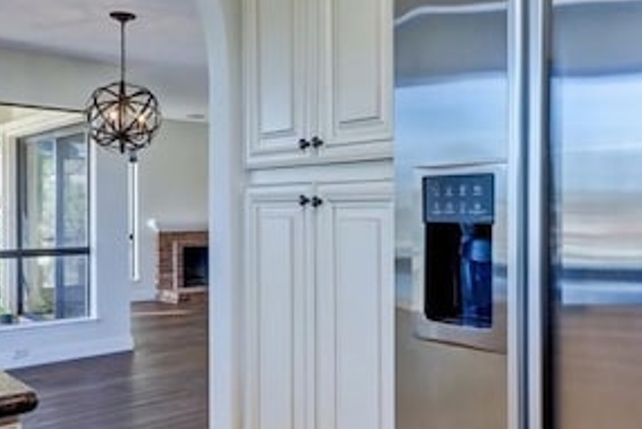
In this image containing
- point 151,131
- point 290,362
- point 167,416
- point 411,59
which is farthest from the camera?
point 151,131

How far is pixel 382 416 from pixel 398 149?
741 millimetres

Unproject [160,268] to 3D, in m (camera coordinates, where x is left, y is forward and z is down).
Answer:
(2.27, 10.06, 0.78)

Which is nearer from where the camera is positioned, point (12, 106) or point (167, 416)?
point (167, 416)

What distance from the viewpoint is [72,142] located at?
6287 millimetres

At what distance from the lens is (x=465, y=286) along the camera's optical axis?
5.35 feet

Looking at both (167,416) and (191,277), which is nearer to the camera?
(167,416)

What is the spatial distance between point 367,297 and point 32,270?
15.6ft

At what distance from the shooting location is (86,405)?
4.42 meters

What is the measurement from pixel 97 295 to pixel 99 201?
81 cm

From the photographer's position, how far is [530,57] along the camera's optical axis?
54.9 inches

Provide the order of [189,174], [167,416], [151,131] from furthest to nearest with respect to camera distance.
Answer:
1. [189,174]
2. [151,131]
3. [167,416]

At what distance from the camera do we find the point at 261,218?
2.32 m

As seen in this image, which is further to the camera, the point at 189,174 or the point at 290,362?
the point at 189,174

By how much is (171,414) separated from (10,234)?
265 centimetres

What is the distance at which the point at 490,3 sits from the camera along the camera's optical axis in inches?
58.5

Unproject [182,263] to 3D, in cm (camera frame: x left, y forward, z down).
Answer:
(196, 1008, 72)

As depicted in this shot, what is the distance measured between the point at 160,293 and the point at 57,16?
5915mm

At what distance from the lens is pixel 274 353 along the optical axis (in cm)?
226

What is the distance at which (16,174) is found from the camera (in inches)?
242

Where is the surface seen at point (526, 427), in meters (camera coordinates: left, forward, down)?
(-0.43, 1.40, 0.44)

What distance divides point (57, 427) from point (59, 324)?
6.38ft

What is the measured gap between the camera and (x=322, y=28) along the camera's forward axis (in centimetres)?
209
